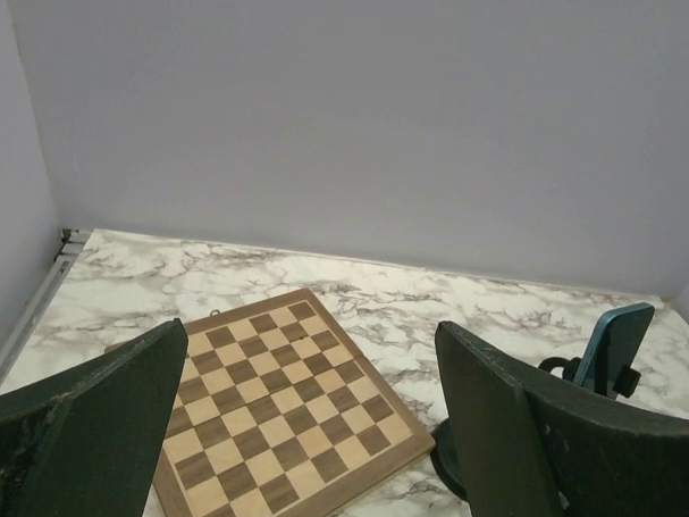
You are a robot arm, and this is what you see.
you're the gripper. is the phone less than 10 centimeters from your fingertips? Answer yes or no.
No.
